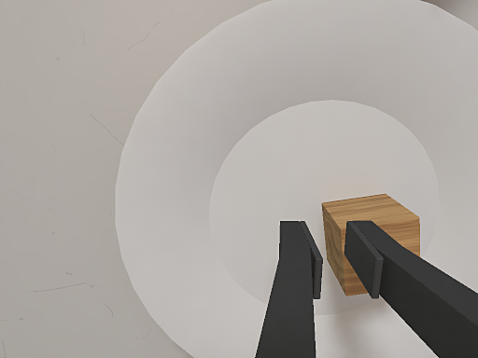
> Give the along-axis distance from the fingertip plane to the block. (Unit: metres) Just the number.
0.011
> How far must the end effector travel sideways and vertically to aim directly at the block, in metres?
0.025 right / 0.007 up
